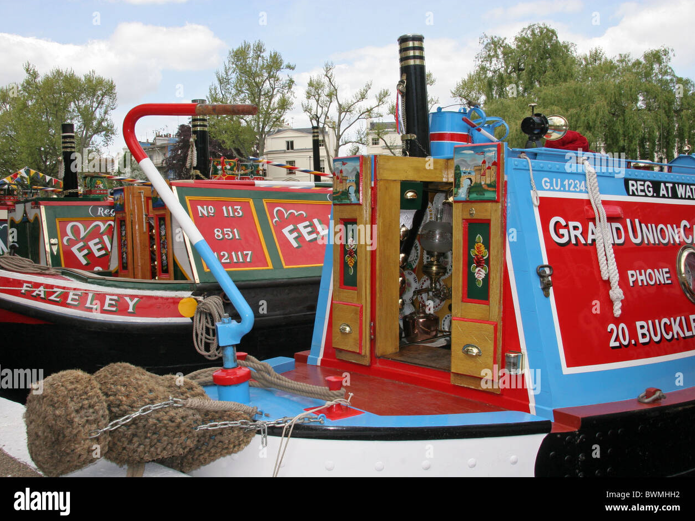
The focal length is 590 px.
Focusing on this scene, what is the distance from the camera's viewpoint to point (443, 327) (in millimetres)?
4898

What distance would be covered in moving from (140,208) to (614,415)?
6.64 meters

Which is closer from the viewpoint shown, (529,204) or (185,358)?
(529,204)

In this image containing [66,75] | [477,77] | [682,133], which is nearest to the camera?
[682,133]

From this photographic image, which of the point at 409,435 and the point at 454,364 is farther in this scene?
the point at 454,364

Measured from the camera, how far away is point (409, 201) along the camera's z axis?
4.74 m

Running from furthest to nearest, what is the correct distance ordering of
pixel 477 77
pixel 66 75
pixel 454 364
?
pixel 66 75 > pixel 477 77 > pixel 454 364

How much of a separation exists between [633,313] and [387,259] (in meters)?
1.61

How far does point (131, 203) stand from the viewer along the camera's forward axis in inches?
316

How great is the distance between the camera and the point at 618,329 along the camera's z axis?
3.59 meters

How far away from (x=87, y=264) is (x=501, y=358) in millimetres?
7481

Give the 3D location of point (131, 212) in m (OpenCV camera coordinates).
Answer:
(-2.95, -0.66, 8.04)

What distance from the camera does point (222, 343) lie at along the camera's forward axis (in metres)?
3.05

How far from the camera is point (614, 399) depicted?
349cm

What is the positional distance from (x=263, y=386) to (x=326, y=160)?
44.4m

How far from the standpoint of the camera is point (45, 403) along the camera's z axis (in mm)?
2568

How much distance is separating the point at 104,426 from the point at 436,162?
270 centimetres

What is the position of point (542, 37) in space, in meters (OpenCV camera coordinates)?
(8.01, -9.19, 24.32)

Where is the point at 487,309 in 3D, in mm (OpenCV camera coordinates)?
(813, 287, 3424)

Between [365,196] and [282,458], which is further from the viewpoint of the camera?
[365,196]

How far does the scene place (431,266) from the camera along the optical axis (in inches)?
184

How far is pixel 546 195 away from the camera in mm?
3435

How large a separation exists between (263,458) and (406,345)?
192 cm
